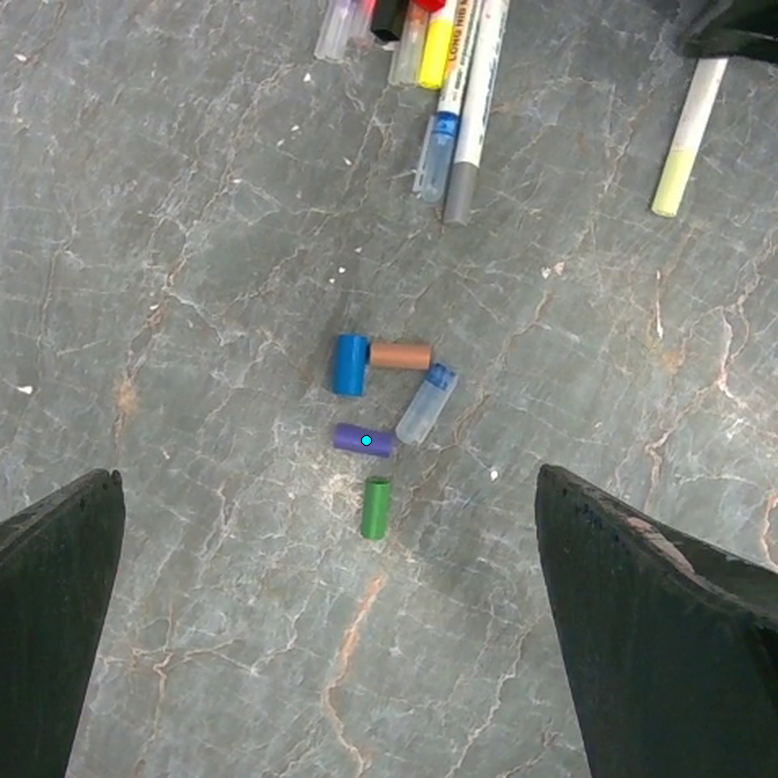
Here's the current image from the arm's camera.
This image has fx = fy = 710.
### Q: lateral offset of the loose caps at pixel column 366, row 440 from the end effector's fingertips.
0.7 inches right

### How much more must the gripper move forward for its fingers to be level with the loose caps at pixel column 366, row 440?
5.2 inches

